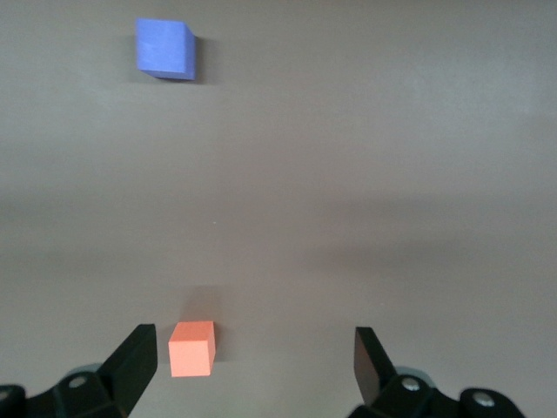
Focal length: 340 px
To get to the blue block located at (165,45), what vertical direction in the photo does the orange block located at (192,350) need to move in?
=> up
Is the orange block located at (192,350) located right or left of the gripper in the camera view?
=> left
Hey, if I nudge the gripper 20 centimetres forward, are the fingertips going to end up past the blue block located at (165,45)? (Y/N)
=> N
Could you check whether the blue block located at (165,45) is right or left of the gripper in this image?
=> left
